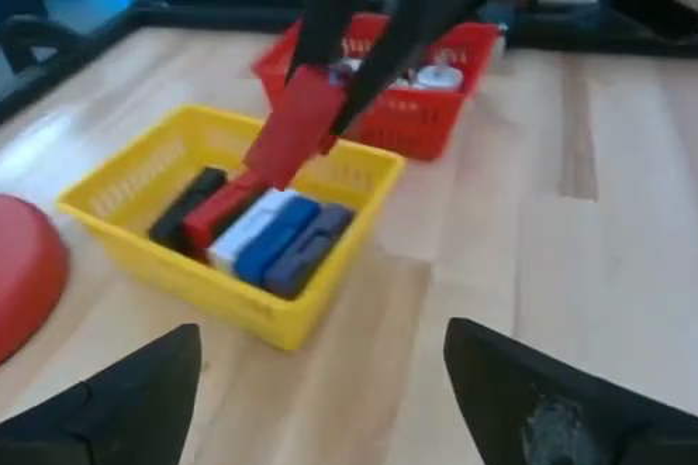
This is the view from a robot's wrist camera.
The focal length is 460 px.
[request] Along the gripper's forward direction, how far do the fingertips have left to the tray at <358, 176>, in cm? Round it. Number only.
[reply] 15
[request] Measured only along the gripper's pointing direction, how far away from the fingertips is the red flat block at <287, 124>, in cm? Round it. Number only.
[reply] 5
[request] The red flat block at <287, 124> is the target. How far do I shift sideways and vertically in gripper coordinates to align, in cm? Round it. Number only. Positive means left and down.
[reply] (1, -5)
